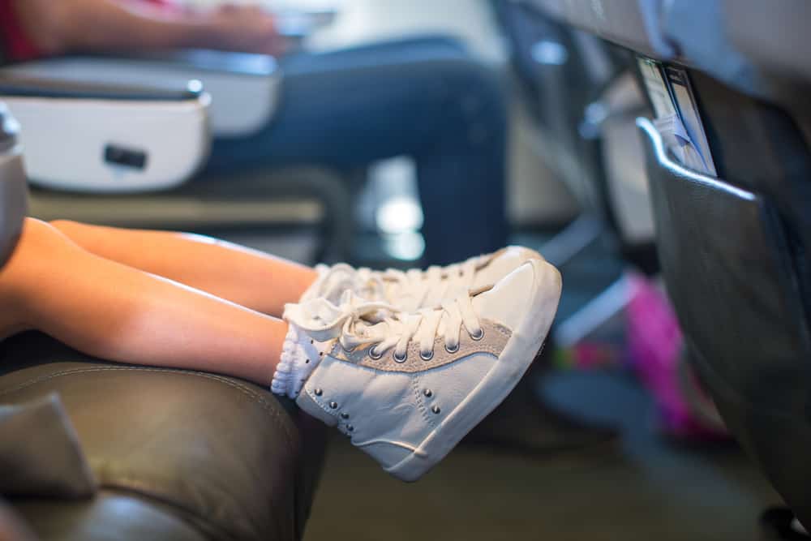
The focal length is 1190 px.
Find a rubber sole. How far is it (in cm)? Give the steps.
Position in the image: (485, 389)
Endpoints: (409, 482), (559, 282)
Size in the image = √((559 − 409)² + (482 − 282)²) = 250 px
Real size ≈ 16.4 cm
Depth = focal length × real size ÷ size in the image = 1190 × 16.4 ÷ 250 = 78.1 cm
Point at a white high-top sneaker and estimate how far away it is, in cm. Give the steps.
Position in the image: (423, 366)
Endpoints: (304, 410), (555, 310)
Size in the image = √((555 − 304)² + (410 − 310)²) = 270 px
Real size ≈ 17.9 cm
Depth = focal length × real size ÷ size in the image = 1190 × 17.9 ÷ 270 = 78.9 cm
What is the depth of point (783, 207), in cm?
65.2
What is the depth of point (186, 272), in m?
0.90
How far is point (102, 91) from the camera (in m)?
1.04
